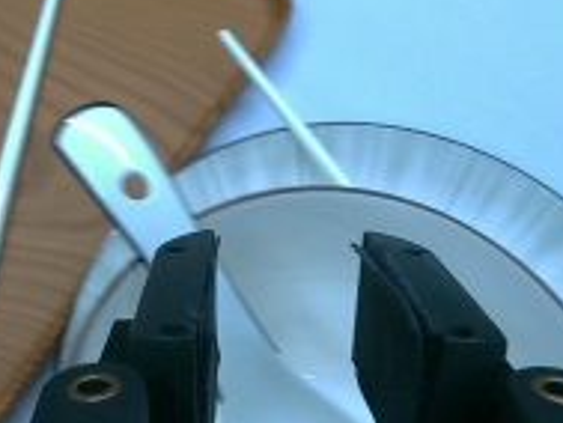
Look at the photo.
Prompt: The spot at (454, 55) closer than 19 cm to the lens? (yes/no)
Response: no

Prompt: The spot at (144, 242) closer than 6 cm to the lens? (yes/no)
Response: no

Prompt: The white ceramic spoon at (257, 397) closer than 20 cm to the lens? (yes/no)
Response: yes

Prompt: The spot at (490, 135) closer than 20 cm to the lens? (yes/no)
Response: no

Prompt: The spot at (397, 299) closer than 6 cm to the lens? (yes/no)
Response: no

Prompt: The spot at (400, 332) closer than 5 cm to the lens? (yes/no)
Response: no

